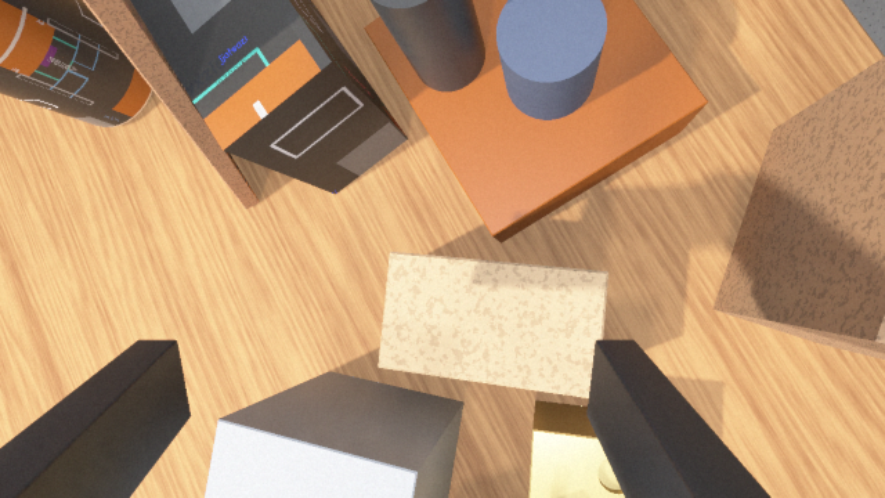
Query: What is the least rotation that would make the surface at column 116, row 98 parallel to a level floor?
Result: 90 deg
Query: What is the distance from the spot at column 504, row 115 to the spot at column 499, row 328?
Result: 7.6 centimetres
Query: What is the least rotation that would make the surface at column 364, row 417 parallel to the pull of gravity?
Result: 0 deg
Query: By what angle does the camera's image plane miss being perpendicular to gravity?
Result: 12 deg
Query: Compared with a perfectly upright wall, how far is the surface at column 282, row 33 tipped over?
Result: 90 deg
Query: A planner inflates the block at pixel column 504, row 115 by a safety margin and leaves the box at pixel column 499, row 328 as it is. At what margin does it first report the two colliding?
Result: 0.9 centimetres
